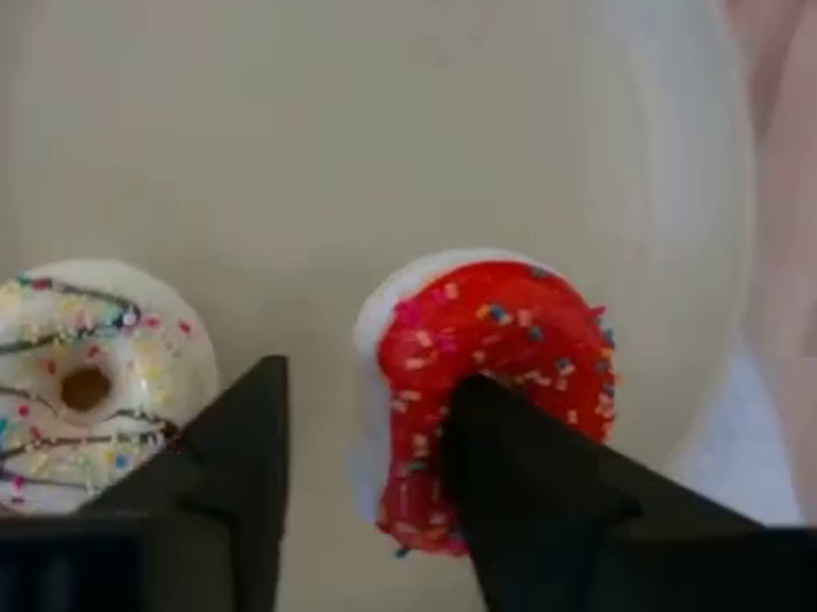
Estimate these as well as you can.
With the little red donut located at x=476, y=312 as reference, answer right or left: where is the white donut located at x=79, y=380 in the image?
left
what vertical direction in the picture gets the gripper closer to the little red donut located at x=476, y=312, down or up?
up
